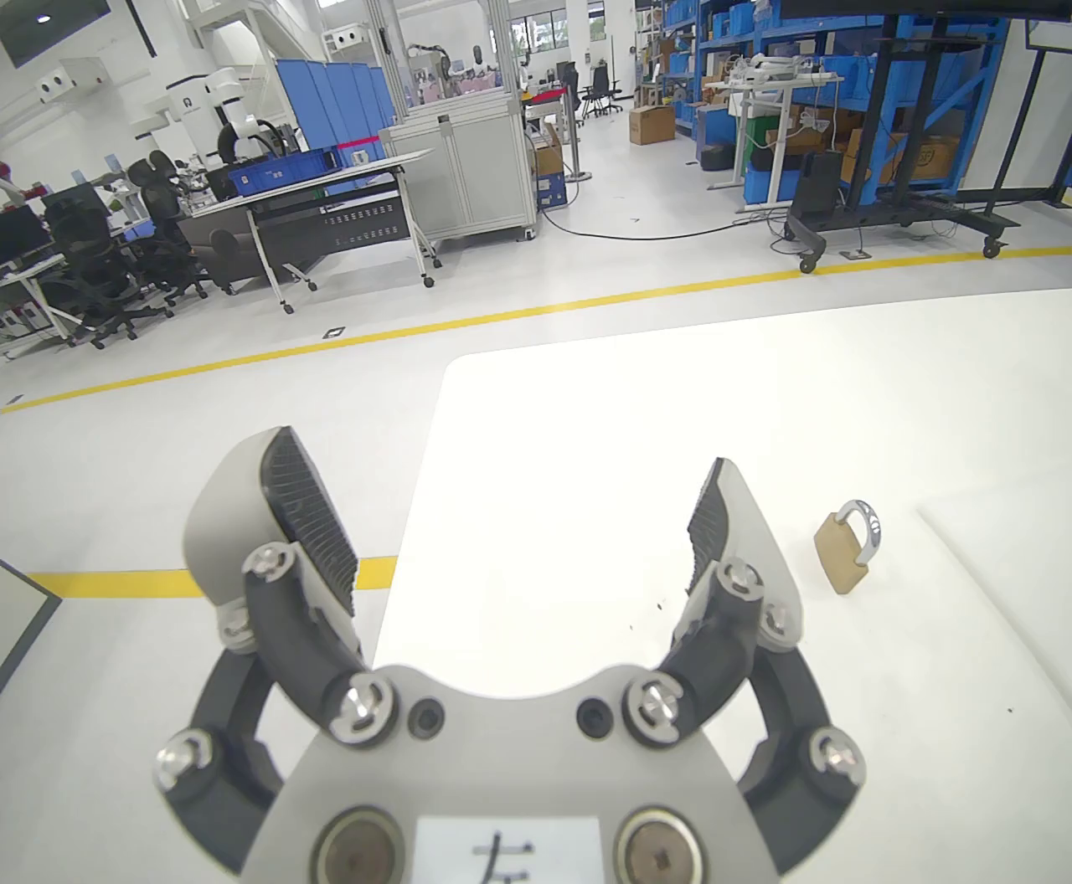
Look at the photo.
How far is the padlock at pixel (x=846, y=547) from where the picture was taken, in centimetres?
Roughly 25.2 centimetres.
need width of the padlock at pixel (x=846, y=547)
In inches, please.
It measures about 1.5 inches.
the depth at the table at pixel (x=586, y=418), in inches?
Roughly 16.5 inches from the viewpoint.
